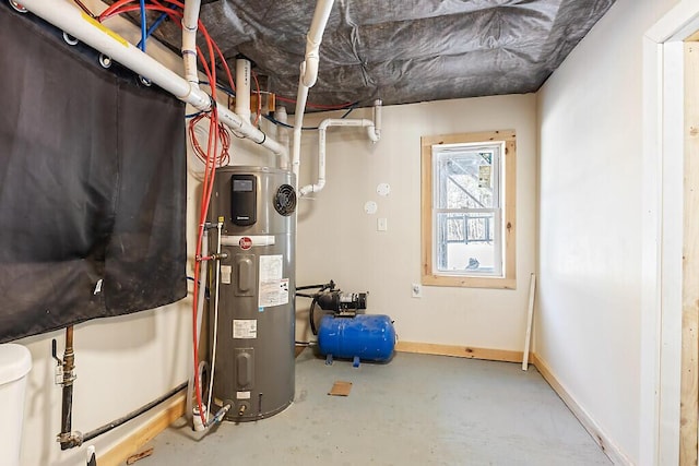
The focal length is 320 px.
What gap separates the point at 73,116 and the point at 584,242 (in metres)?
2.56

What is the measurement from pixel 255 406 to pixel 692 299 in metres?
2.16

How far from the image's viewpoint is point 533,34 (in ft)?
6.09

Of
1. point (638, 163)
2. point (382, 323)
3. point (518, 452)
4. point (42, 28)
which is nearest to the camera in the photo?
point (42, 28)

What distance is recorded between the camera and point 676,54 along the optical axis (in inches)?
49.7

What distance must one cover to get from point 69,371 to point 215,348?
0.75 meters

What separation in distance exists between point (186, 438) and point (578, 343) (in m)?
2.35

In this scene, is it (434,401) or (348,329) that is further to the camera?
(348,329)

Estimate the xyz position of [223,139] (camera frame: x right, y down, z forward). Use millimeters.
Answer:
(-841, -626, 2125)

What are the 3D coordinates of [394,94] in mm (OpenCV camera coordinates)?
(392, -1200, 2758)

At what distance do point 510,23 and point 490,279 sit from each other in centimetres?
191

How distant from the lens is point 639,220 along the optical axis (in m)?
1.37

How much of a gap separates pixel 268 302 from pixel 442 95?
89.2 inches

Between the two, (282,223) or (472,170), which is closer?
(282,223)

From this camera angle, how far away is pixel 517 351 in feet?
9.00

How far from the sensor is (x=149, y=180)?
1514mm

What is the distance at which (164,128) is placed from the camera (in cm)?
159

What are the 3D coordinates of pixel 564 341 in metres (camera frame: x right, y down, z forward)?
(1.46, 0.73, 2.16)

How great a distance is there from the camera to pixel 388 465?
154 cm

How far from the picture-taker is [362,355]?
264 centimetres

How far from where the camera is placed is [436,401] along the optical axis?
2119 millimetres

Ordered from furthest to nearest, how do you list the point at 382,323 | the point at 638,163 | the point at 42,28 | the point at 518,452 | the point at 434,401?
1. the point at 382,323
2. the point at 434,401
3. the point at 518,452
4. the point at 638,163
5. the point at 42,28

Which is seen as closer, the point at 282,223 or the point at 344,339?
the point at 282,223
